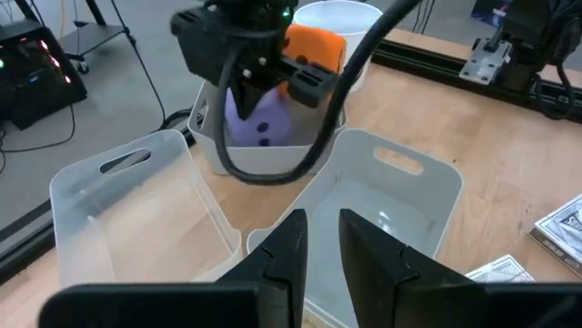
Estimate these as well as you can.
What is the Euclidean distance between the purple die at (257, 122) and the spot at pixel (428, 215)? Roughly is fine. Somewhere around 24 centimetres.
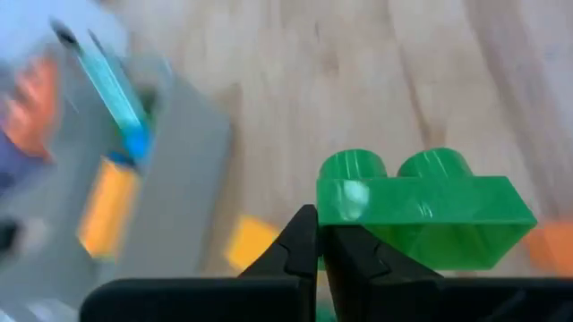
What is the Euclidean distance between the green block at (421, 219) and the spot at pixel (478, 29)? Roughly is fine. Somewhere around 18 centimetres.
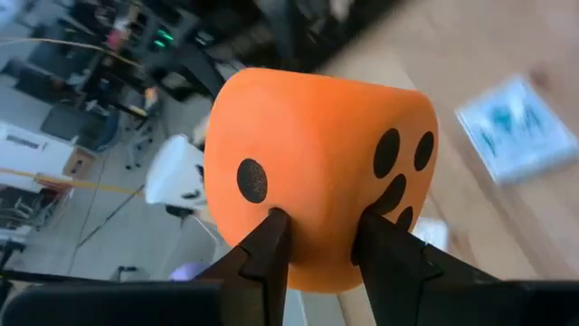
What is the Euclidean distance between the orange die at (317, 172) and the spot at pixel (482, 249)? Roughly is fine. Somewhere around 26 centimetres.
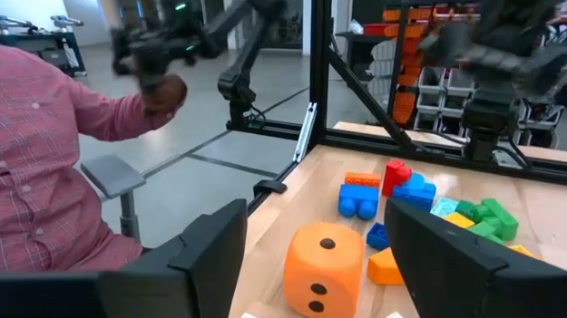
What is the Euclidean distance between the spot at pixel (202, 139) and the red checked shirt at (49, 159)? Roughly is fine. Somewhere around 246 centimetres.
